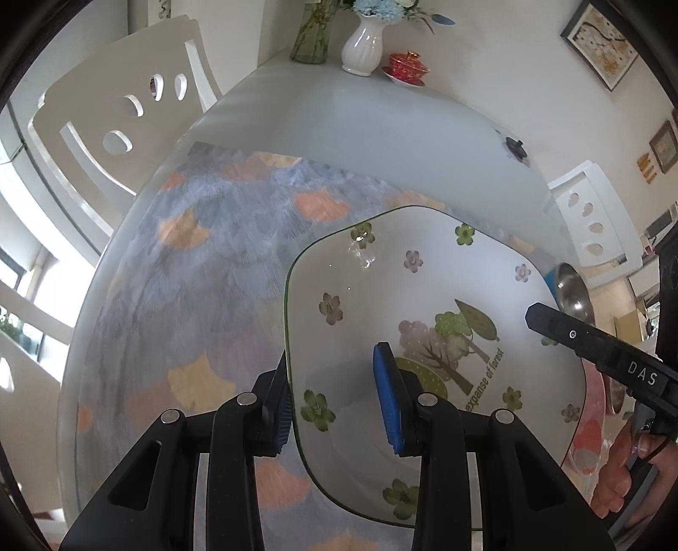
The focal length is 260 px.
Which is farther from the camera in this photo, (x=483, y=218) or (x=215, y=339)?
(x=483, y=218)

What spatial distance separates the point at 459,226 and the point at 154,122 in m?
0.440

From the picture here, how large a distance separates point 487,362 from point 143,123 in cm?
49.6

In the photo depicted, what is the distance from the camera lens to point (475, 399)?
13.1 cm

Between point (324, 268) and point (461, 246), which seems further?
point (461, 246)

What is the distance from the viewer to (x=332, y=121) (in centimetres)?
34.6

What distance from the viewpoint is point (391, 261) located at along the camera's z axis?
0.156 metres

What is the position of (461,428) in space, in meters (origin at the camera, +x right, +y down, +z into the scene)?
(0.036, 0.042, 0.061)

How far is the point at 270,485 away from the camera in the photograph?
0.147 meters

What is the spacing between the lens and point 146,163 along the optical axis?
0.281 m

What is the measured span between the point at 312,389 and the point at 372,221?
0.336ft

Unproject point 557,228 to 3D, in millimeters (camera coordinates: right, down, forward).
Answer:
(491, -122, 416)

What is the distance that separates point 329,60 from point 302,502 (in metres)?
0.826

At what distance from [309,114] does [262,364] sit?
1.179 feet

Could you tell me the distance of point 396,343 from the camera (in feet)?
0.455

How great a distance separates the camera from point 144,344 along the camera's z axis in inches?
6.51

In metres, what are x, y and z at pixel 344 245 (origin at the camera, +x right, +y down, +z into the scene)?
(0.004, -0.021, 0.142)

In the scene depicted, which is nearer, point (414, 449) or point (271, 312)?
point (414, 449)

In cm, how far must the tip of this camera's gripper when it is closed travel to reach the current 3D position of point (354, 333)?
1.3

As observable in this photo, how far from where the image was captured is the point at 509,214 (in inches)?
14.28

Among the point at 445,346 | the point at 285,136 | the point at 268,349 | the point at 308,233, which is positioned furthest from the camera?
the point at 285,136

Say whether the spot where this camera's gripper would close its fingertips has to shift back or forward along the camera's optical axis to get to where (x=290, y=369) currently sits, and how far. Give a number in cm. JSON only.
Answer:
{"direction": "back", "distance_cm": 3.5}

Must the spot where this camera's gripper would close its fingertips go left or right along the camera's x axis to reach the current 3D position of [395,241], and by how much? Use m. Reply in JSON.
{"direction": "right", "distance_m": 0.037}

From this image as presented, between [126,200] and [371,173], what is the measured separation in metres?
0.339

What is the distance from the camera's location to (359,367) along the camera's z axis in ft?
0.404

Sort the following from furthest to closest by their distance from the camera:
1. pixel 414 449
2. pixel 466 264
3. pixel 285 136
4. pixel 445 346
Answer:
pixel 285 136, pixel 466 264, pixel 445 346, pixel 414 449

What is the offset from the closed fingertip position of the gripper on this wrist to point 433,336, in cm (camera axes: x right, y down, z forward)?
(5.8, -0.3, 1.5)
